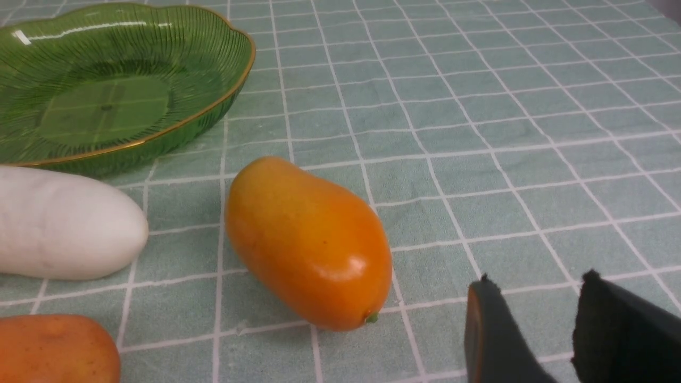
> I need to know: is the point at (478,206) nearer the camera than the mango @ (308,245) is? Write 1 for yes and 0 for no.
0
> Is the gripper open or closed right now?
It looks open.
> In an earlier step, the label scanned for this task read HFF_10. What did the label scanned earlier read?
HFF_10
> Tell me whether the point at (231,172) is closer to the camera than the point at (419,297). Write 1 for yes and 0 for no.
0
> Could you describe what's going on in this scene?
A glossy orange, fruit-like object lies on a grey-green cloth with a grid of pale lines. To its left are a smooth white rounded object, another orange object cut off by the edge, and a green dish with a gold-coloured rim. Dark gripper fingertips poke in at the lower right.
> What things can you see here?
I can see a green dish, a white rounded object, two orange objects, a patterned cloth and dark gripper fingertips.
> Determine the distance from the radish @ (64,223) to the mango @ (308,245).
approx. 12.8 cm
